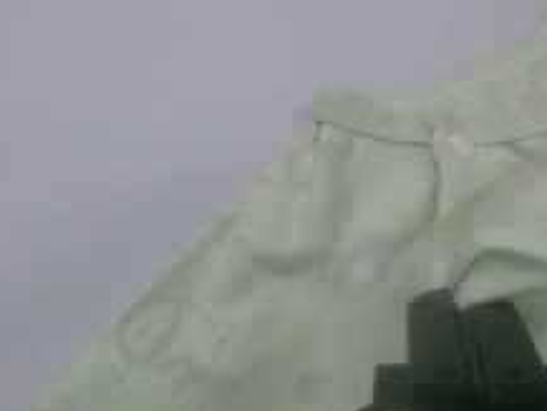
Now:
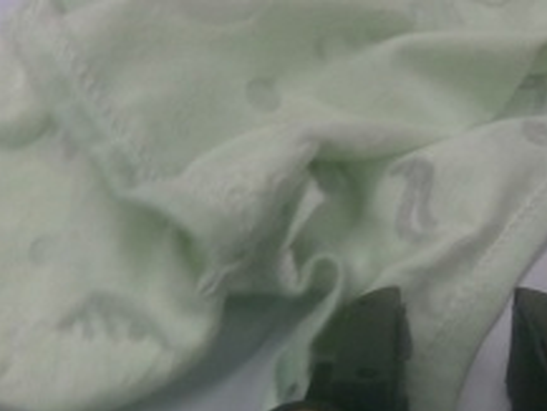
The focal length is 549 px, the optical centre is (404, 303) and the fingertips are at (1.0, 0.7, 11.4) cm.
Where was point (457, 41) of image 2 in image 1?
out of view
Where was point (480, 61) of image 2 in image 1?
out of view
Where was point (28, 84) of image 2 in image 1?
[305, 217]
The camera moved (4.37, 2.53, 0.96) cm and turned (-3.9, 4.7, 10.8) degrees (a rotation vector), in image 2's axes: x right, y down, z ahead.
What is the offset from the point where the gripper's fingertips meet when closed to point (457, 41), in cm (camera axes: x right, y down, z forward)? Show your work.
Match in image 1: out of view, so can't triangulate
Estimated depth ≈ 13.3 cm
Right of the camera = (x - centre x) · depth / focal length = (457 - 404) · 13.3 / 549 = 1.3 cm
Down from the camera = (y - centre y) · depth / focal length = (41 - 303) · 13.3 / 549 = -6.3 cm
Offset = (right, down, depth) - fingertips = (1.3, -6.3, 13.3) - (1.0, 0.7, 11.4) = (0.3, -7.0, 1.9) cm
Is that point where the fingertips would close? no
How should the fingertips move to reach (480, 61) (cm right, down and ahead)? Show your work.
Match in image 1: out of view, so can't triangulate
Estimated depth ≈ 13.6 cm
Right of the camera = (x - centre x) · depth / focal length = (480 - 404) · 13.6 / 549 = 1.9 cm
Down from the camera = (y - centre y) · depth / focal length = (61 - 303) · 13.6 / 549 = -6.0 cm
Offset = (right, down, depth) - fingertips = (1.9, -6.0, 13.6) - (1.0, 0.7, 11.4) = (0.9, -6.7, 2.2) cm
Is that point where the fingertips would close? no
